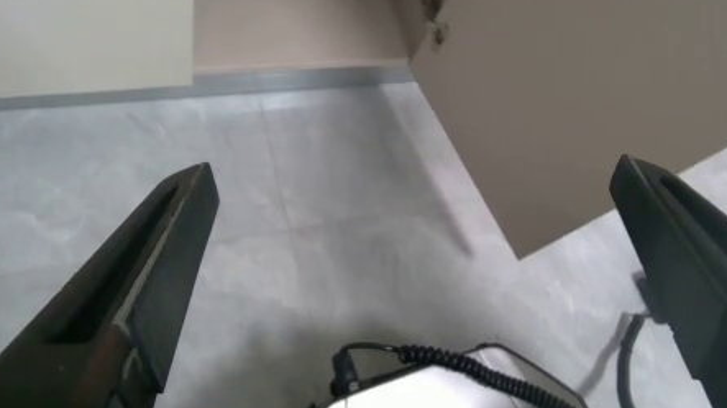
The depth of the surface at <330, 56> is 0.88 m.
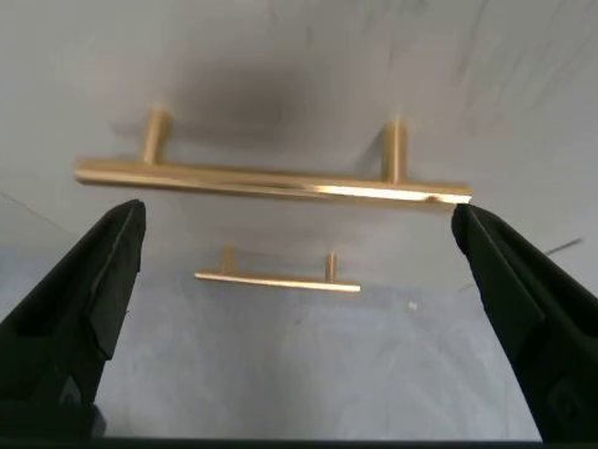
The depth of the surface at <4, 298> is 0.56 m.
